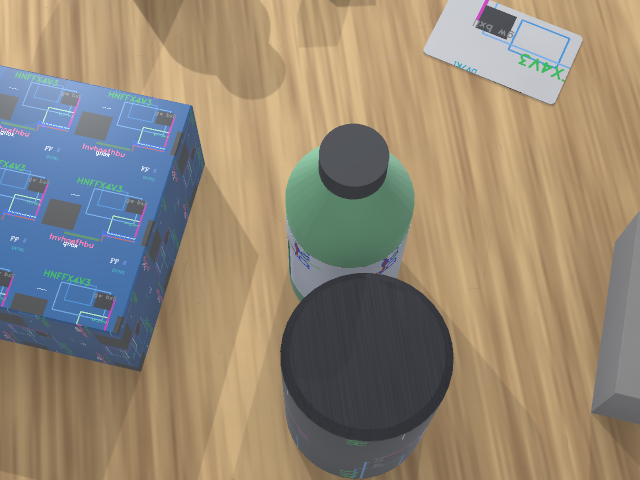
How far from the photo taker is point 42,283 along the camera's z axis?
466mm

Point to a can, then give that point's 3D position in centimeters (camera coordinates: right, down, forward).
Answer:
[363, 373], at (1.8, 5.6, 40.8)

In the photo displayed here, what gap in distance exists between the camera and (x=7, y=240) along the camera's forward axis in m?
0.474

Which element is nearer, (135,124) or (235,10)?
(135,124)

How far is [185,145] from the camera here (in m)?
0.508

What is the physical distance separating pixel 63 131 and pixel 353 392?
208 mm

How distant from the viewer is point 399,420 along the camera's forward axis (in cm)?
40.1

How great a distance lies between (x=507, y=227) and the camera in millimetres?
554

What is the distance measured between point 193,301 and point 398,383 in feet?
0.545

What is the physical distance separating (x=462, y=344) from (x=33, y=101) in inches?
10.24

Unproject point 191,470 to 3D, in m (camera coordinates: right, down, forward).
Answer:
(-0.066, 0.118, 0.500)

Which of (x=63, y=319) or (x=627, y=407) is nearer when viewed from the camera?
(x=63, y=319)

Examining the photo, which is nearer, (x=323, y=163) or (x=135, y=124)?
(x=323, y=163)

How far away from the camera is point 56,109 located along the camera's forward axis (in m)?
0.502

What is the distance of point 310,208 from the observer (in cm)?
43.6

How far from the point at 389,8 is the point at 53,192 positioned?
0.813 feet

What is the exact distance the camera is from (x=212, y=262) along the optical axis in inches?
21.42

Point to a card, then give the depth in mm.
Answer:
(504,47), 599 mm

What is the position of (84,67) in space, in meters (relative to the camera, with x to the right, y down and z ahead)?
(-0.143, -0.105, 0.591)
